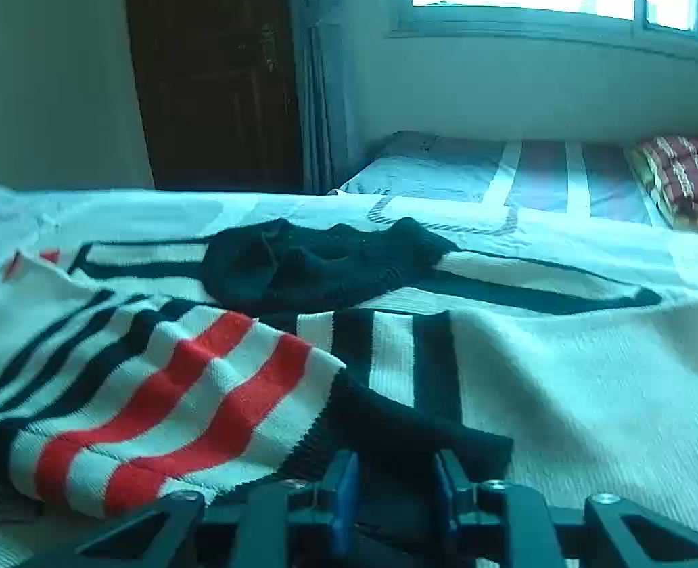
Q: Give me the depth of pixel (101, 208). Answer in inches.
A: Around 18.8 inches
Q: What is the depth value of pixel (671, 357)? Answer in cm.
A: Around 17.4 centimeters
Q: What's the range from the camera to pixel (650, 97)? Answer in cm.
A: Around 139.4 centimeters
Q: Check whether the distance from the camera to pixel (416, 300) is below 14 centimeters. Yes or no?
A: No
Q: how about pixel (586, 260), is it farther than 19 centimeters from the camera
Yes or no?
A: Yes
